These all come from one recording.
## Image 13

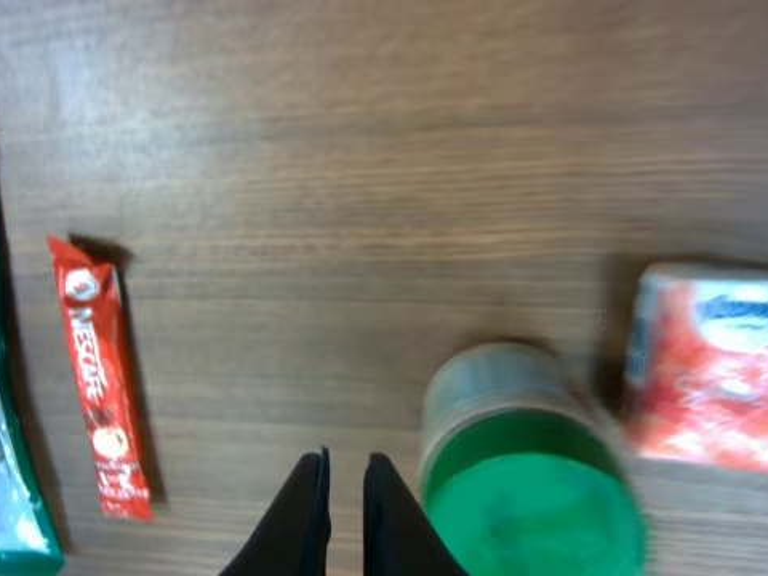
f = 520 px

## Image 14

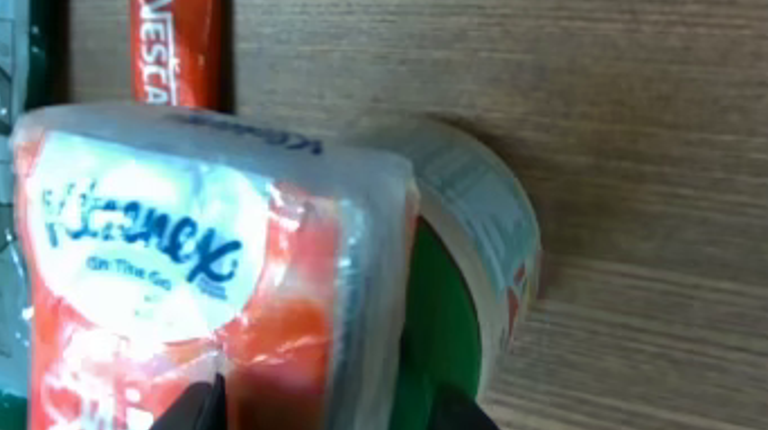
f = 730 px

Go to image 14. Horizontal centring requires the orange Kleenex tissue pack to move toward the right.
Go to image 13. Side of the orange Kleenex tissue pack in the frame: right.
